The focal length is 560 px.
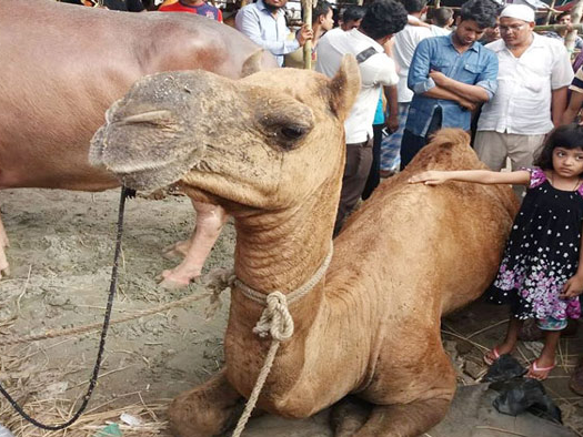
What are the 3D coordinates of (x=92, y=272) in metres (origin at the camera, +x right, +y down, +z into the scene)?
(-1.54, 0.42, 4.28)

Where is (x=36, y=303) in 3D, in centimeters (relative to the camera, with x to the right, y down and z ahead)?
(-179, 60, 386)

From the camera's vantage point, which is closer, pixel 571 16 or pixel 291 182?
pixel 291 182

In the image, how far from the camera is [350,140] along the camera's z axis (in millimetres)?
4484

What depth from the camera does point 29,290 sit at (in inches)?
157

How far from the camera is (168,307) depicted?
108 inches

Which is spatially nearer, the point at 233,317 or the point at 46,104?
the point at 233,317

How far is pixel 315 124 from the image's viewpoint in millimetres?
1830

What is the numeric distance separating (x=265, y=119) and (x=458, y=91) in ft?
11.6

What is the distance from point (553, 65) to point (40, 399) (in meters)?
4.68

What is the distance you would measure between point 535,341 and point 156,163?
3.52 meters

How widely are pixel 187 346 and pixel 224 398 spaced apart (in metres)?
0.96

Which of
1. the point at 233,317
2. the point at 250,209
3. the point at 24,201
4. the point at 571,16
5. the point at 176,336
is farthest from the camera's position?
the point at 571,16

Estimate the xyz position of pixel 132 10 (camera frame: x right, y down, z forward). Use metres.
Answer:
(-1.96, -2.56, 6.83)

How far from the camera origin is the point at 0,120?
3.75 meters

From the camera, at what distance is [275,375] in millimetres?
2132

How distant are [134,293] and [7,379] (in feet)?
3.61

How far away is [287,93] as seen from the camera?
1.80 m

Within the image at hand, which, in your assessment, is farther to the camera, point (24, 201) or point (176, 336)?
point (24, 201)

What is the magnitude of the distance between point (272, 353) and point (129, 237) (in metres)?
3.29

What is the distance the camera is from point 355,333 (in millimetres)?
2540

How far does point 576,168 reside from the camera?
3.20 m

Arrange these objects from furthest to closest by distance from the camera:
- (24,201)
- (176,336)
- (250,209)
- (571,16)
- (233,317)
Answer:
(571,16) > (24,201) > (176,336) > (233,317) > (250,209)
